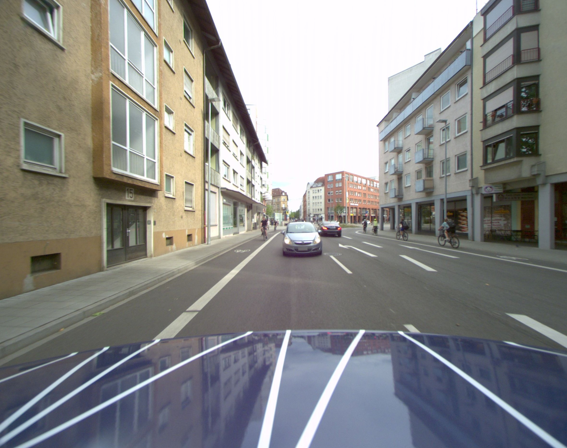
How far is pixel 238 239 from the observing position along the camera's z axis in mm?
17459

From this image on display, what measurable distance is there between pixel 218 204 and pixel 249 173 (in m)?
12.5

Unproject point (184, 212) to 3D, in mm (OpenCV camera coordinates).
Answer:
(-4923, -592, 10950)

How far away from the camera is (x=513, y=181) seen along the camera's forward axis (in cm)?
1165

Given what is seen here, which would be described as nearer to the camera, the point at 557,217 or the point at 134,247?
the point at 134,247

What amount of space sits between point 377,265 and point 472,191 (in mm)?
13169

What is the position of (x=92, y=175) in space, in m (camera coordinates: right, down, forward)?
(-4.99, -1.27, 5.82)

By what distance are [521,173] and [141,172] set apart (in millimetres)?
17893

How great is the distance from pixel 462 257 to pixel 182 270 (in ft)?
39.3

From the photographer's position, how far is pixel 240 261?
909 centimetres

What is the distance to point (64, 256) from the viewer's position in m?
5.23

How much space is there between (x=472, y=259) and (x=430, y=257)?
67.4 inches

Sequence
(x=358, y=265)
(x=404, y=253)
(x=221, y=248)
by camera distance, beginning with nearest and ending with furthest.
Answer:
(x=358, y=265)
(x=404, y=253)
(x=221, y=248)

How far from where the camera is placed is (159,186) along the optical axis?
331 inches

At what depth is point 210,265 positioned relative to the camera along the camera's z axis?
27.9 feet

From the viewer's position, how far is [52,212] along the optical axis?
16.4 ft

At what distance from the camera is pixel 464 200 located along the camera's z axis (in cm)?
1878

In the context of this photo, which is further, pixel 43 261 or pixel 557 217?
pixel 557 217

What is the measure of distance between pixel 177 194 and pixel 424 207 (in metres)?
31.5

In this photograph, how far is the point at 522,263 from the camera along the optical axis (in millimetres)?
8745

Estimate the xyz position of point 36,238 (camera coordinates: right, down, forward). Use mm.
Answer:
(-5142, 291, 4668)

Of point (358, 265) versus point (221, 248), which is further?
point (221, 248)

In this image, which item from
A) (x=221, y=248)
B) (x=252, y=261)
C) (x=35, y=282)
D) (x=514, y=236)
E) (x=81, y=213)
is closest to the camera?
(x=35, y=282)
